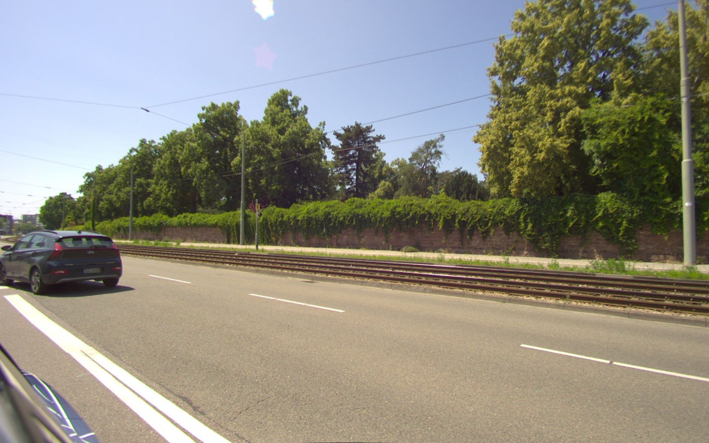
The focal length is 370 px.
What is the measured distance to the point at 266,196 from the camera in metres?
41.5

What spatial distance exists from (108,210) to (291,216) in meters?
64.4

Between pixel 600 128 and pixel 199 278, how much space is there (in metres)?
18.0

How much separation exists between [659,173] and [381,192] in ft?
191

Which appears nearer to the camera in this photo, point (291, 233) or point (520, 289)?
point (520, 289)

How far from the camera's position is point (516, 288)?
34.2ft

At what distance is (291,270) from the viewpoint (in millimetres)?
14459

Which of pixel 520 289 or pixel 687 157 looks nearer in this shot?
pixel 520 289

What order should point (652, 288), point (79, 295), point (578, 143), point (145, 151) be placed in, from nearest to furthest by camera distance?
point (79, 295)
point (652, 288)
point (578, 143)
point (145, 151)

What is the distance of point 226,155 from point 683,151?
42.8 meters

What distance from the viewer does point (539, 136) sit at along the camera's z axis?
1835 centimetres

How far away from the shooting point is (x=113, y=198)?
224ft

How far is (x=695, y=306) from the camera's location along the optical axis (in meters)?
7.90

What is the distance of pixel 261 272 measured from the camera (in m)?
13.4

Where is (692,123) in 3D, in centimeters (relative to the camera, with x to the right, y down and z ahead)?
(1368, -376, 1468)

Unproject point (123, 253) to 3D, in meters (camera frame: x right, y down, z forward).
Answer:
(-5.85, 0.84, 9.55)

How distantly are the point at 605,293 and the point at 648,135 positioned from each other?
10975 mm

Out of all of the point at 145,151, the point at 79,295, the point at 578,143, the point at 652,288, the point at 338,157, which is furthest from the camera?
the point at 145,151

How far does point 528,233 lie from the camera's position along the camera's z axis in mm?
18650

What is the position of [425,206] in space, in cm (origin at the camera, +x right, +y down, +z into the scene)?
(475, -84, 2268)

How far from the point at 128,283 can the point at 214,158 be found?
3759 centimetres

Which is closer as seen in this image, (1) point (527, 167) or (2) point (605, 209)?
(2) point (605, 209)

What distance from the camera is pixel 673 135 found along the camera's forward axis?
1592 centimetres
